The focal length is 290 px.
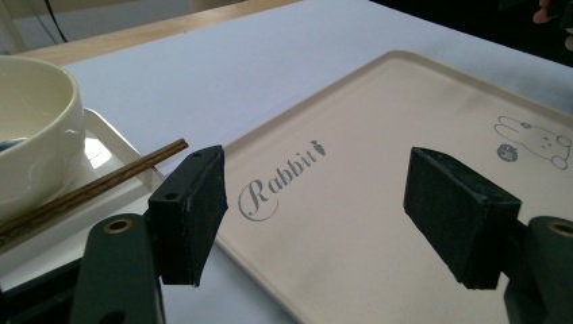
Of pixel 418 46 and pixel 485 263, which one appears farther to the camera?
pixel 418 46

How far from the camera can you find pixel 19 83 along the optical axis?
7.85 inches

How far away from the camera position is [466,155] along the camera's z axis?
11.13 inches

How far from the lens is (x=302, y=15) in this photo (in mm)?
497

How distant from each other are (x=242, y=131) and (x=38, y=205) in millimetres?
155

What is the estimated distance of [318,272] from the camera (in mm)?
180

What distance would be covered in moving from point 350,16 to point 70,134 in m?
0.48

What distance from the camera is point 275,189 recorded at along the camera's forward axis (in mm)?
222

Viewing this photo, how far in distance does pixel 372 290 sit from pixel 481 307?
69 millimetres

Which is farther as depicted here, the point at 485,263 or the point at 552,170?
the point at 552,170

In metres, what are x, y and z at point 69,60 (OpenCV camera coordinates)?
(-0.252, -0.119, 0.338)

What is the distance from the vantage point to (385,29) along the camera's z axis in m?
0.49

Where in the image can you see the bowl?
(33,127)

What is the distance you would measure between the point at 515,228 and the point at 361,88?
0.30 metres

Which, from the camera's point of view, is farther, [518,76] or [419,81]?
[518,76]

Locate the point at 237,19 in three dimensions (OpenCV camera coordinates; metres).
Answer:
(-0.078, -0.225, 0.460)

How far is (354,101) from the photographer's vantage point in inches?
12.77

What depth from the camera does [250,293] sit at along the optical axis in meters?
0.17
